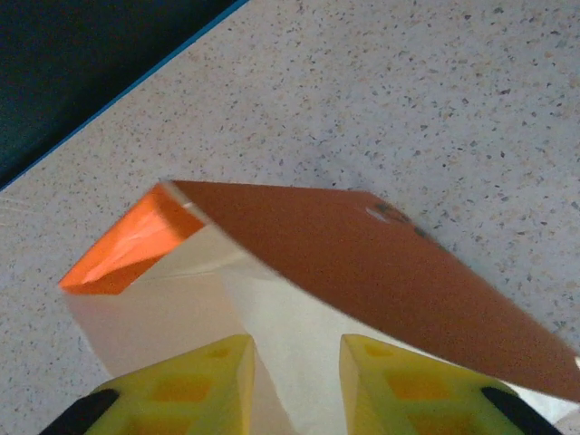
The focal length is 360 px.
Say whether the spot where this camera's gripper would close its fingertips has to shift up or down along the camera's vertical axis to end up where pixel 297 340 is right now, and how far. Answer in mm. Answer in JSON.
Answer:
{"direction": "down", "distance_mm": 32}

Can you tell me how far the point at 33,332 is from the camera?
29.1 centimetres

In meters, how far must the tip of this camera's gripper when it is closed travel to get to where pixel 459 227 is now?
0.117

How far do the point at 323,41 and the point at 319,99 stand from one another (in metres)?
0.040

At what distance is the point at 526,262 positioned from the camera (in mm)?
158

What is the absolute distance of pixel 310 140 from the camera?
216 millimetres

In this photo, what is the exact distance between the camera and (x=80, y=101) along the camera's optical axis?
32.3 centimetres

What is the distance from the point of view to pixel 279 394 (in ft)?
0.646

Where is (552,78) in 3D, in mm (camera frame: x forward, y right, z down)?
(168, 125, -68)

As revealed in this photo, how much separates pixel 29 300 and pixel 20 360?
0.048 metres

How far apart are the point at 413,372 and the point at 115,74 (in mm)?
339

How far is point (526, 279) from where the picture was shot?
0.157 meters

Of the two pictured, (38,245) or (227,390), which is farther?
(38,245)

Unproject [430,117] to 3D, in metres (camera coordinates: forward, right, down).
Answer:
(0.188, 0.074, -0.055)

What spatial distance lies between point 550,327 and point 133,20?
1.092 feet

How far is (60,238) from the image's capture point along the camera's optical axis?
0.298 meters

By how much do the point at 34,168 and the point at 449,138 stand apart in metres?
0.359

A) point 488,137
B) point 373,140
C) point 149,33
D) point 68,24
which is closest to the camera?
point 488,137

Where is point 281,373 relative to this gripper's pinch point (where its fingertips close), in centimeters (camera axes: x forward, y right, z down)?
(10.6, -0.7, 5.1)

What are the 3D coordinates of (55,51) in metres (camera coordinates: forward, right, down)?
(0.275, -0.184, -0.133)

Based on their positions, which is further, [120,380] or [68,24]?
[68,24]

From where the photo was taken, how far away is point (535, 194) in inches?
6.36

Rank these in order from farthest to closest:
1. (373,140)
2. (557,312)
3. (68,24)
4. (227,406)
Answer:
1. (68,24)
2. (373,140)
3. (557,312)
4. (227,406)

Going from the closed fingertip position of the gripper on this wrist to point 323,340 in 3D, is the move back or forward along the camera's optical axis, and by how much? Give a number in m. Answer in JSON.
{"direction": "forward", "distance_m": 0.100}

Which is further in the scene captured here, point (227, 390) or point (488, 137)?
point (488, 137)

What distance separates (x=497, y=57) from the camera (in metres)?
0.180

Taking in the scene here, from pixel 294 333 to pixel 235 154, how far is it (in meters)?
0.121
